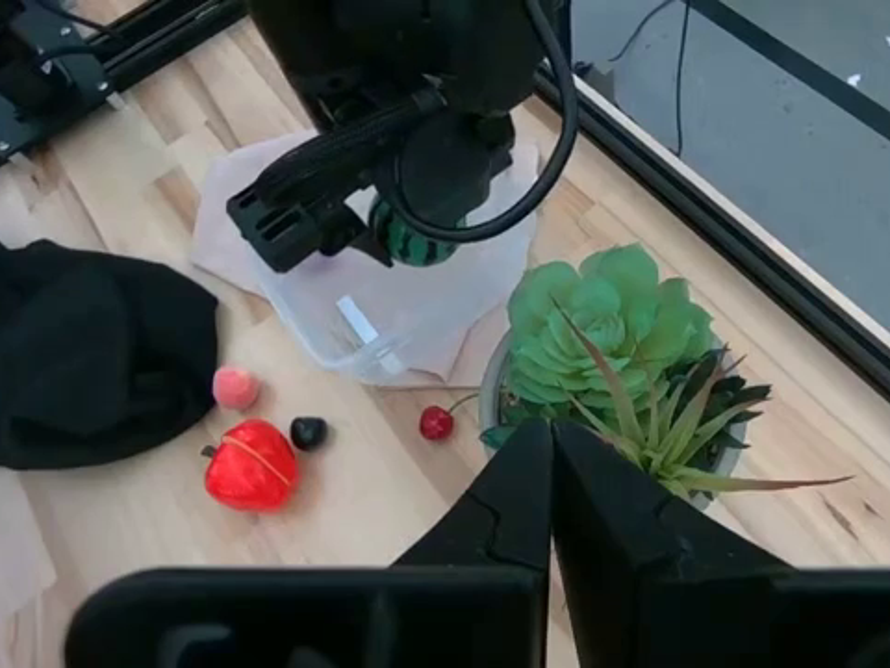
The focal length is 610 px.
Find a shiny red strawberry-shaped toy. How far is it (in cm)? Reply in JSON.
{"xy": [253, 475], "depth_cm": 38.4}
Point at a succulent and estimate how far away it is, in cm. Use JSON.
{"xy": [640, 321], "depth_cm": 27.8}
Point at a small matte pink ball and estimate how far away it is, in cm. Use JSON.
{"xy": [236, 386], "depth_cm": 43.3}
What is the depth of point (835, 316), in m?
0.418
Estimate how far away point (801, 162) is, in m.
1.417
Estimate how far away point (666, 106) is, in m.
1.529
